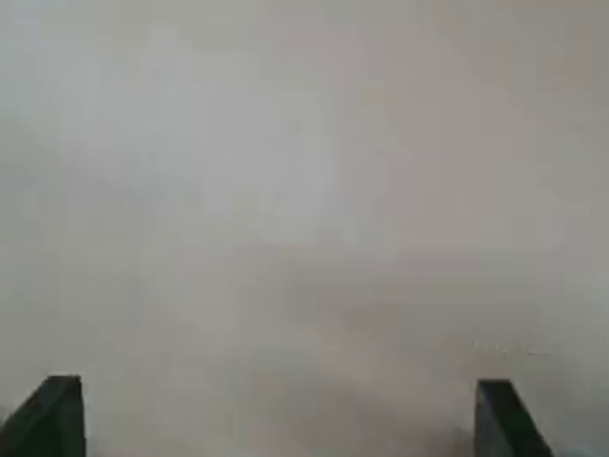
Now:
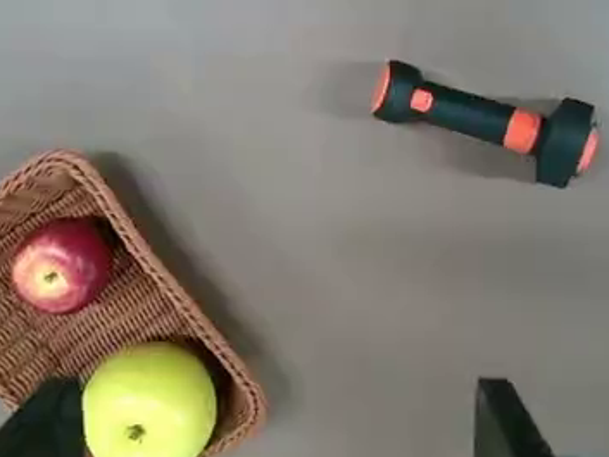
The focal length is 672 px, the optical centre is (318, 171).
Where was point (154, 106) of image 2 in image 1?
[180, 387]
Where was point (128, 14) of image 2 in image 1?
[190, 231]
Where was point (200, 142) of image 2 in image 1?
out of view
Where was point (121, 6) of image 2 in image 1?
[184, 215]
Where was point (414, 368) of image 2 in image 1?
out of view
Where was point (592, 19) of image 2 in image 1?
out of view
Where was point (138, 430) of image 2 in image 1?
out of view
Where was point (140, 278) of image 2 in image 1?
out of view
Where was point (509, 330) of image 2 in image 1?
out of view
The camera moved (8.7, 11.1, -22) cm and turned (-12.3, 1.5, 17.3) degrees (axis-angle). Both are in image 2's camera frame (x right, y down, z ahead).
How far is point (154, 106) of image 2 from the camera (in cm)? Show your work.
Same point in image 1: (180, 387)
Lens distortion: small
Corrected for the turn = (180, 387) rotated by (12.3, -1.5, -17.3) degrees = (215, 270)
Disparity in y = 270 − 106 = 164 px
Pixels from centre = 270 − 171 = 99 px
Depth = (focal length × move down − pixels from centre × move ahead) / disparity = (672 × 11.1 − 99 × (-22)) / 164 = (7459.2 − (-2178)) / 164 = 9637.2 / 164 = 58.8 cm
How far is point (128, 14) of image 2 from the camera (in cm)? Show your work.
Same point in image 1: (190, 231)
Lens distortion: small
Corrected for the turn = (190, 231) rotated by (12.3, -1.5, -17.3) degrees = (174, 127)
Disparity in y = 127 − 14 = 113 px
Pixels from centre = 127 − 171 = -44 px
Depth = (focal length × move down − pixels from centre × move ahead) / disparity = (672 × 11.1 − (-44) × (-22)) / 113 = (7459.2 − 968) / 113 = 6491.2 / 113 = 57.4 cm
